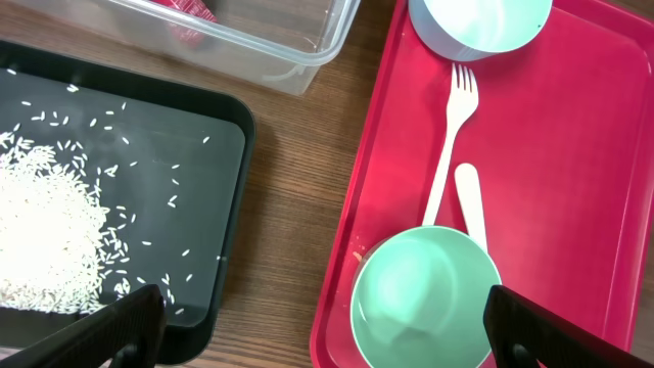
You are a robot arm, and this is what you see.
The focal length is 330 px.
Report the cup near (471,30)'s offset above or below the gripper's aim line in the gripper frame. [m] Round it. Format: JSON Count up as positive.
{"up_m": 0.07}
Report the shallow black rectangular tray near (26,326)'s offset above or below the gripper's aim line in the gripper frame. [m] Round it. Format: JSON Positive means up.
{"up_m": -0.11}
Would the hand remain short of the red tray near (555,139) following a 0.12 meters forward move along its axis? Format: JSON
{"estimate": true}
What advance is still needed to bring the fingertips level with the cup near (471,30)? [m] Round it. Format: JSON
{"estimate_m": 0.27}
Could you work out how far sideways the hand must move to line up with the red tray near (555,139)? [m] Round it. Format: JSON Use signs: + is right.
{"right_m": 0.22}
